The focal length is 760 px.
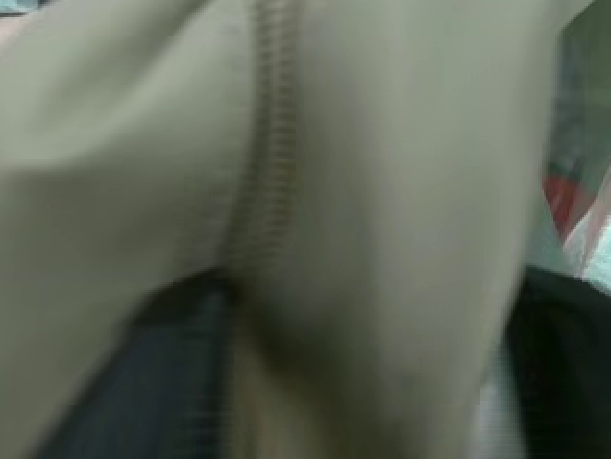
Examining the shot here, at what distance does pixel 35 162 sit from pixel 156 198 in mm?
15

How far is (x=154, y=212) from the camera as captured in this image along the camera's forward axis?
0.310 feet

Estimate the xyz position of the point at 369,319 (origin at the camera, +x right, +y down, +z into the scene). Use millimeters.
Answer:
(8, 11, 89)

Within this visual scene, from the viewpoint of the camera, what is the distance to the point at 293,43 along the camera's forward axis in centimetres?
9.3

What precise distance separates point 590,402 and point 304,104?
0.047 meters

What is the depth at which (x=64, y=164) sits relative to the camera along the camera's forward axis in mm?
91

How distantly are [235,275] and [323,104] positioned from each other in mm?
25

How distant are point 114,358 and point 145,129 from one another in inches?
1.10

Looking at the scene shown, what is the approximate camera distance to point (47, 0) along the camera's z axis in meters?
0.525

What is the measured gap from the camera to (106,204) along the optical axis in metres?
0.093

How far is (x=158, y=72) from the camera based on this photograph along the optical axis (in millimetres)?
96

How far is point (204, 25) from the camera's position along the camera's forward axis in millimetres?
98

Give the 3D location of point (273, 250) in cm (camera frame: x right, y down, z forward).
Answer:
(-0.4, 0.3, 9.8)

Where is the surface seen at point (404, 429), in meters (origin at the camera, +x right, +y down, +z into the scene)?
(0.011, 0.023, 0.086)

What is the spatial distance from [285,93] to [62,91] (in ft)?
0.093

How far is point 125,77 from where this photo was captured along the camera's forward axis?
98 mm

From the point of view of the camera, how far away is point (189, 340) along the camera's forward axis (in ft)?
0.265
